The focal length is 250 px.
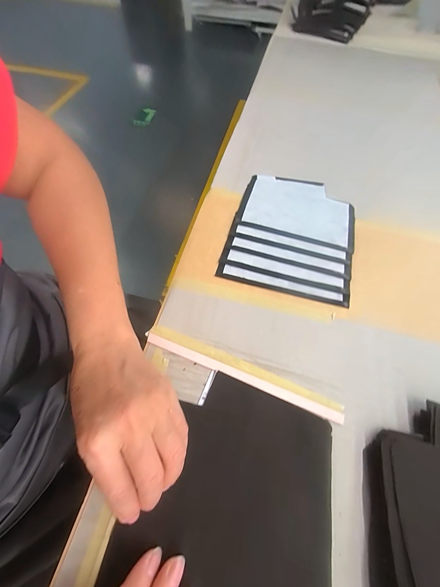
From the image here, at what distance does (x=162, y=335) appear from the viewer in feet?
0.920

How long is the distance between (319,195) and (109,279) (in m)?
0.347

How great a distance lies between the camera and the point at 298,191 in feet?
1.343

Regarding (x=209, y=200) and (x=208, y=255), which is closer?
(x=208, y=255)

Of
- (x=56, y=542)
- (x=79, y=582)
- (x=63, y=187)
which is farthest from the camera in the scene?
(x=56, y=542)

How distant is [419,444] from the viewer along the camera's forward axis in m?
0.227

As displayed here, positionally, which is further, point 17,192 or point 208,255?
point 208,255

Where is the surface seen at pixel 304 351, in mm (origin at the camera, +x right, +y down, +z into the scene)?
(95, 66, 282)

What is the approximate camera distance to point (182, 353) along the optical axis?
273 millimetres

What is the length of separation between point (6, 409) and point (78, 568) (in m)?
0.142

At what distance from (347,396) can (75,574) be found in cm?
27.2

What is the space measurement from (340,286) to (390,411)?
0.481 ft

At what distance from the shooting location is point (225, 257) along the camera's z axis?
336 millimetres

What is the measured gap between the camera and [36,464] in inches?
10.39

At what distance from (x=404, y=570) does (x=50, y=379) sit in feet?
1.139

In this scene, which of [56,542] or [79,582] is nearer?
[79,582]

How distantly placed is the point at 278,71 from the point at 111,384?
100.8 centimetres

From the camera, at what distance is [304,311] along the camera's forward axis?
1.009ft

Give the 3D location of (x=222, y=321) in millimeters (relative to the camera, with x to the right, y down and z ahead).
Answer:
(3, 34, 296)

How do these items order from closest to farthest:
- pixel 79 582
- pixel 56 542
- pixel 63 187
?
1. pixel 79 582
2. pixel 63 187
3. pixel 56 542

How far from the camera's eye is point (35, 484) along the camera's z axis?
0.264 meters

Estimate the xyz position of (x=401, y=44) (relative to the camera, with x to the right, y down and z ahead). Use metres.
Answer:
(0.474, -0.650, 0.655)

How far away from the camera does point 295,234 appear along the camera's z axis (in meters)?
0.358
